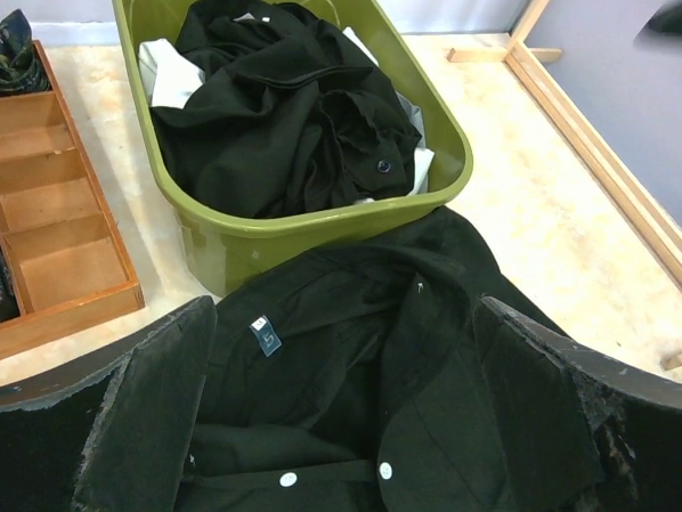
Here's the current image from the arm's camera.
I'm checking: the tray at x=40, y=204 further than 24 centimeters from the camera? Return JSON. Answer: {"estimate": true}
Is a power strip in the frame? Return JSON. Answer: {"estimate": false}
how much further back is the spot at pixel x=413, y=70 compared to the spot at pixel x=316, y=363
(in cm) Round it. Return JSON. Answer: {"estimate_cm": 11}
What is the distance between the camera and the spot at pixel x=261, y=147? (in cm) Round it. Return JSON. Answer: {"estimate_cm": 34}
